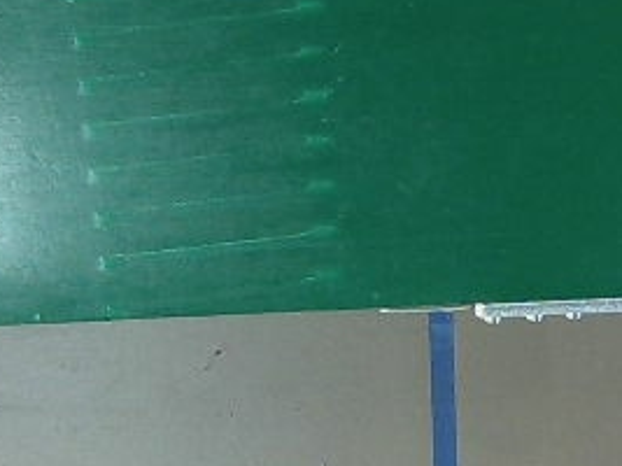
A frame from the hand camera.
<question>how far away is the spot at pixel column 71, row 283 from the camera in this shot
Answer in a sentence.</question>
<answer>Seen from the camera, the spot at pixel column 71, row 283 lies at a depth of 37.7 centimetres.</answer>
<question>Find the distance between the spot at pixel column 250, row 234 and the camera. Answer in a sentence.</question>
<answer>The range from the camera to the spot at pixel column 250, row 234 is 36.9 centimetres.</answer>
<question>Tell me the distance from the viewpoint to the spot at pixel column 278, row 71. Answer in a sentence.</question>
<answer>The spot at pixel column 278, row 71 appears at a camera distance of 35.9 centimetres.</answer>
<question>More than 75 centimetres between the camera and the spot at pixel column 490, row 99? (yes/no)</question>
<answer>no</answer>
